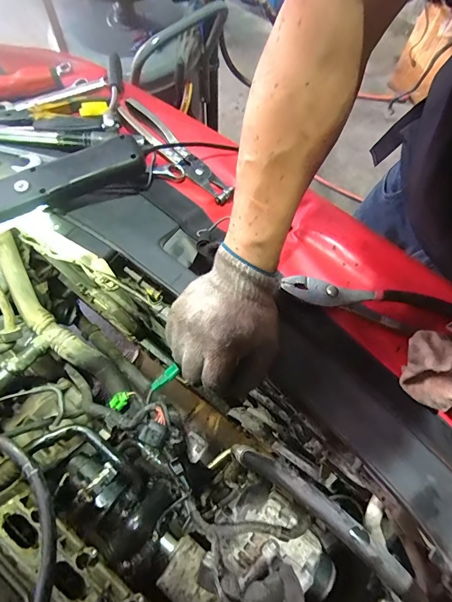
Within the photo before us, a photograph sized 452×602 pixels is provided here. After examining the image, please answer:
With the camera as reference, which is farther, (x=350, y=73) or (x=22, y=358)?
(x=22, y=358)

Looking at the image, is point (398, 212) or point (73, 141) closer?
point (73, 141)

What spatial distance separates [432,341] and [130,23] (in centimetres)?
104.8

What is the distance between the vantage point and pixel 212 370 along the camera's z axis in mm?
332

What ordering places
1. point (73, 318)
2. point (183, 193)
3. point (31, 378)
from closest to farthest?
point (183, 193) < point (31, 378) < point (73, 318)

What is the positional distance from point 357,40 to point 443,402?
0.321m

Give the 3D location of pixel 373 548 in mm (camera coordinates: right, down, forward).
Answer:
(147, 246, 362)

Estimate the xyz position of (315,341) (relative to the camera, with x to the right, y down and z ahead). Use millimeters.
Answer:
(103, 47, 423)

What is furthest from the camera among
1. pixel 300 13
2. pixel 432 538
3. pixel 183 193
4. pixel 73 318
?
pixel 73 318

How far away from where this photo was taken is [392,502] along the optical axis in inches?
14.91

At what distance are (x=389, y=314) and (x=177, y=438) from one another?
1.162ft

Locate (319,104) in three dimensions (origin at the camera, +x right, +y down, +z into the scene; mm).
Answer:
(69, -145, 269)

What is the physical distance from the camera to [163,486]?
606 millimetres

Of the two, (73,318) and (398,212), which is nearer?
(398,212)

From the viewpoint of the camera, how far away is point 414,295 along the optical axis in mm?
427

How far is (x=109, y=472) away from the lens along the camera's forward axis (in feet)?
1.917

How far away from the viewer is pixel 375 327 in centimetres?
41.3

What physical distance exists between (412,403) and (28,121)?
1.922ft

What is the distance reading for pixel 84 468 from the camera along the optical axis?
595 millimetres

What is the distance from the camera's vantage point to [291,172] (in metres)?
0.301

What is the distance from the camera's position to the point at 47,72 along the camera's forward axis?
54.4 cm

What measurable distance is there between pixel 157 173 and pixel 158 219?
2.78 inches

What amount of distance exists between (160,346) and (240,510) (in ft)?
1.039
